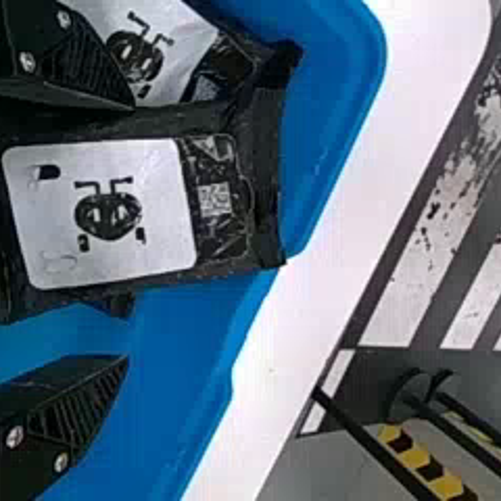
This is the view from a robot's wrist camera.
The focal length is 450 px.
Q: Would the white label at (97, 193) be too wide for fingers opened to 10 centimeters? True or false?
A: false
Q: Which way sideways should the white label move so that it sits halfway across the photo horizontally?
A: right
